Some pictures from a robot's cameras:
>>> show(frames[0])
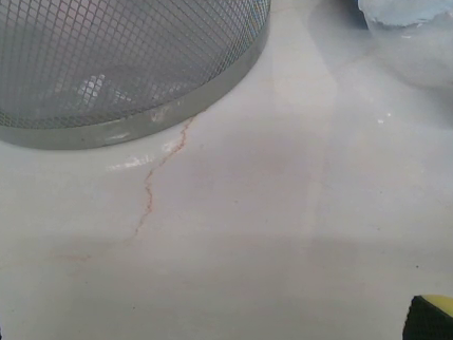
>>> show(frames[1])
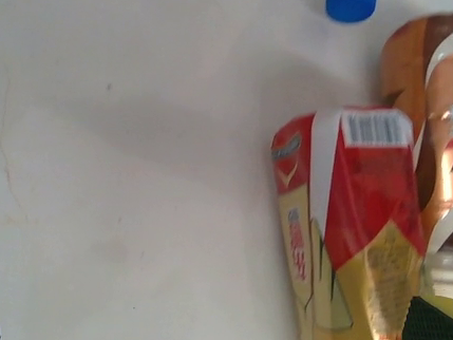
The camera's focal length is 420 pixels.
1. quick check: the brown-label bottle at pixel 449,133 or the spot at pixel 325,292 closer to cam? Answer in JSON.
{"answer": "spot at pixel 325,292"}
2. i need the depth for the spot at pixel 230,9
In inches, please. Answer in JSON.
{"answer_in": 10.7}
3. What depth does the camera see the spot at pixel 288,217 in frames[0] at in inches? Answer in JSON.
{"answer_in": 7.0}
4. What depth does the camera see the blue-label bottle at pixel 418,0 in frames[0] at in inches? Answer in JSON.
{"answer_in": 7.5}
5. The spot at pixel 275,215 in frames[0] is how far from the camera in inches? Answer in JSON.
{"answer_in": 7.1}
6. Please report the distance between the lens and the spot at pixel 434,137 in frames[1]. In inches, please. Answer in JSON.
{"answer_in": 9.5}
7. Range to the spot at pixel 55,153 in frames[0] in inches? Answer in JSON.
{"answer_in": 8.3}
